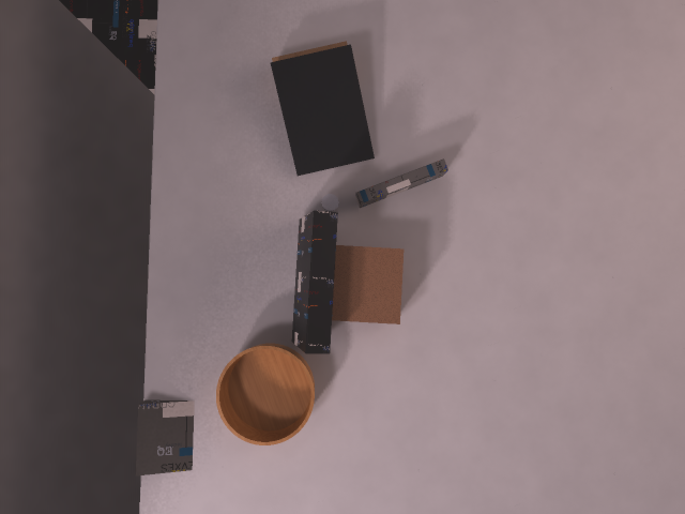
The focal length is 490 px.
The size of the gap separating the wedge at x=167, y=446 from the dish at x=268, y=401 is 45 millimetres.
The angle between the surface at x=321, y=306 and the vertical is 75°.
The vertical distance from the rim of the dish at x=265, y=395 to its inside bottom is 41 millimetres.
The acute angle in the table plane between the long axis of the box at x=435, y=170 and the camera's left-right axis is 21°.
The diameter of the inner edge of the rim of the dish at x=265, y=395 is 120 millimetres.
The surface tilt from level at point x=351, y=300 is 0°.
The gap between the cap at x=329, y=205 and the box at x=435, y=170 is 25 millimetres.
